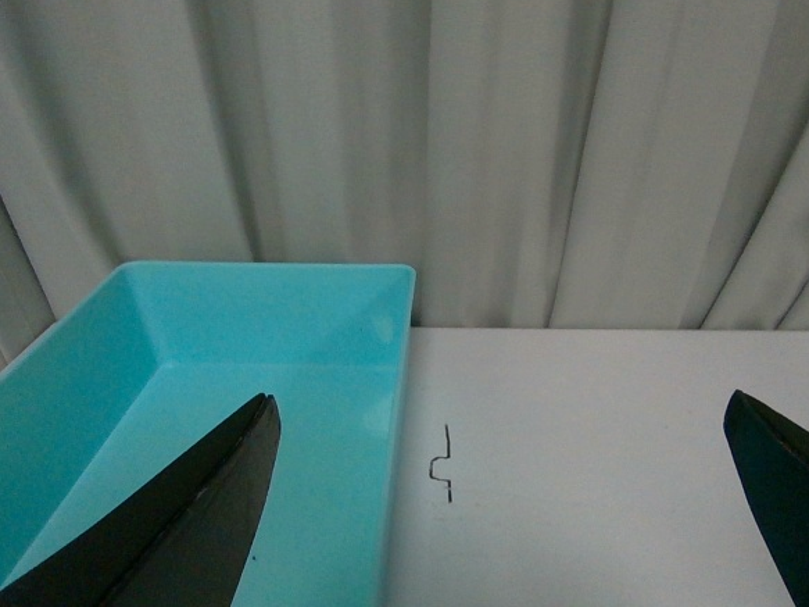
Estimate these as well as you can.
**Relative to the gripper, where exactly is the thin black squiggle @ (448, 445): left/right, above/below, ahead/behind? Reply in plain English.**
Head 0.4 cm to the left, 25.2 cm down and 22.9 cm forward.

